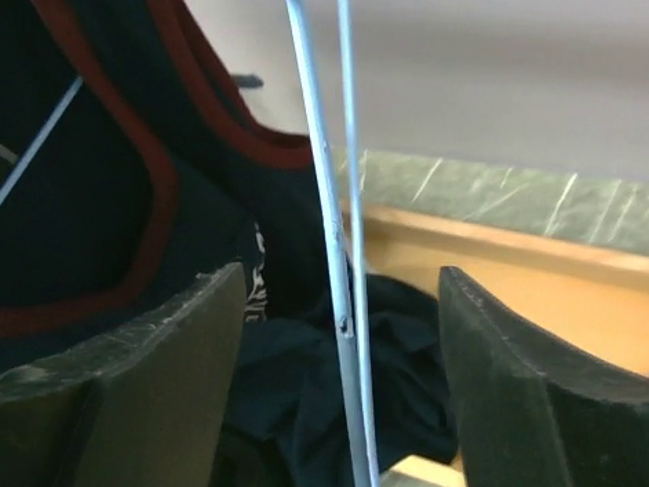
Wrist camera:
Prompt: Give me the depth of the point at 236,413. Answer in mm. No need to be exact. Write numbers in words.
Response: Four hundred fifty-one millimetres

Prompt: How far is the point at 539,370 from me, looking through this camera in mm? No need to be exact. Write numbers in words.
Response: Seventy-six millimetres

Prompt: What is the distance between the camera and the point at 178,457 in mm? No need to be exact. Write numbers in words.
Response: Ninety-nine millimetres

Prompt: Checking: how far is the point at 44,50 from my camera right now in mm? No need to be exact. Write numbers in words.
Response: Two hundred seventy-seven millimetres

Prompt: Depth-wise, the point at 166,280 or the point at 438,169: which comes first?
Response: The point at 166,280

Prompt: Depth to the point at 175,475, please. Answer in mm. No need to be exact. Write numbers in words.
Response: Ninety-eight millimetres

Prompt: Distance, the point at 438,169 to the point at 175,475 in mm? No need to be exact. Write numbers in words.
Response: Five hundred sixty-three millimetres

